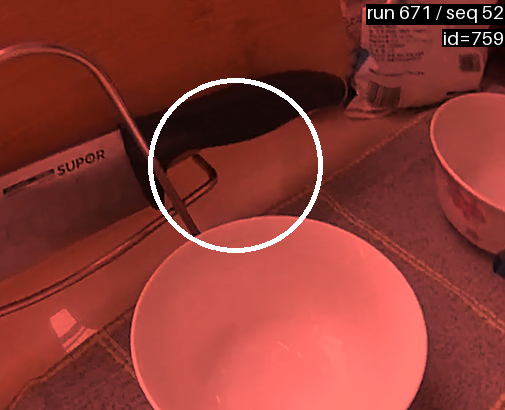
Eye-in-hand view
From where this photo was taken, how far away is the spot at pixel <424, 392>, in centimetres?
About 23.9cm

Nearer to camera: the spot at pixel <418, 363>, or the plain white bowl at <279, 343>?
The spot at pixel <418, 363>

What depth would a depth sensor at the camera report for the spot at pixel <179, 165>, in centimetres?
About 28.3cm

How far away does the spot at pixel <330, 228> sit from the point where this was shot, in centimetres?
About 23.9cm

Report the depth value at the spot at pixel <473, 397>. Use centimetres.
About 23.6cm

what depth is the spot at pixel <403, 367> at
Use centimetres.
About 20.0cm

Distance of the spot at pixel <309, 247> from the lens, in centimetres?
About 24.4cm

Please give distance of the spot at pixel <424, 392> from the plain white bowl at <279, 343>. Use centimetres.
About 7.2cm

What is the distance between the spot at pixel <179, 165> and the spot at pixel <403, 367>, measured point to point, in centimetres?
About 14.9cm

